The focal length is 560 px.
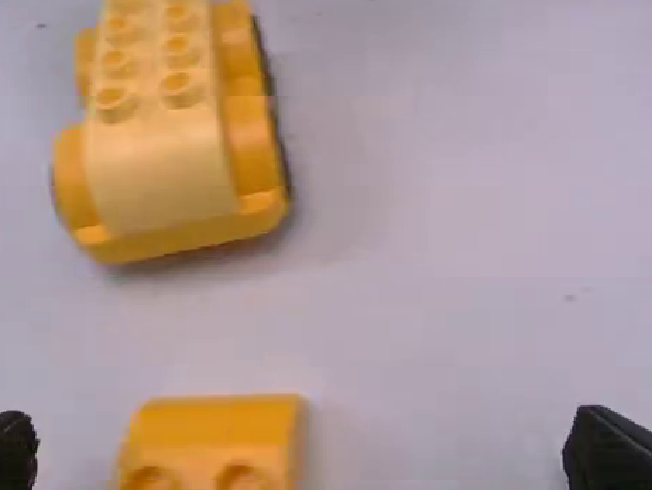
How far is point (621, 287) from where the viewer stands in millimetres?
137

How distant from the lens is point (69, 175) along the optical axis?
13.4 centimetres

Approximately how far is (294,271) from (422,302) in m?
0.035

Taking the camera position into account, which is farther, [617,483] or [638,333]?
[638,333]

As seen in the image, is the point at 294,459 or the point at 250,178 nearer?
the point at 294,459

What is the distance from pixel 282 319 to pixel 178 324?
0.090 ft

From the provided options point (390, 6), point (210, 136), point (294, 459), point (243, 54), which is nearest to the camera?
point (294, 459)

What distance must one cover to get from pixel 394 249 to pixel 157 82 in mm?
76

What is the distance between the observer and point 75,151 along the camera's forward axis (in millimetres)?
135

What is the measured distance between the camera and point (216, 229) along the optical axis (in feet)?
0.459

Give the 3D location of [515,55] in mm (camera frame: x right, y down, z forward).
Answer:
(66, -66, 196)

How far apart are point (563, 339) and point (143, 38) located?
0.136m

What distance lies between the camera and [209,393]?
130mm

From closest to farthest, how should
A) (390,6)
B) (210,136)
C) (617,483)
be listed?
(617,483) < (210,136) < (390,6)

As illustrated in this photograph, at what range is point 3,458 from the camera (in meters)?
0.083

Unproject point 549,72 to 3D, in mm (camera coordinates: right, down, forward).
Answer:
(75, -58, 188)

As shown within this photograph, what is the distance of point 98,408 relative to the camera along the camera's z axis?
0.427ft

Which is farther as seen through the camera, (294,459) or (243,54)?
(243,54)

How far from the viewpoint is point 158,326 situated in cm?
14.2

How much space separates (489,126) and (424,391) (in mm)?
91

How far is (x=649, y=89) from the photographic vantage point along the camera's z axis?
0.587ft

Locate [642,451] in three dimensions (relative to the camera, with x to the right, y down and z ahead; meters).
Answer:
(0.043, 0.028, 0.077)

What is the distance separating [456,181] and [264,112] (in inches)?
2.37
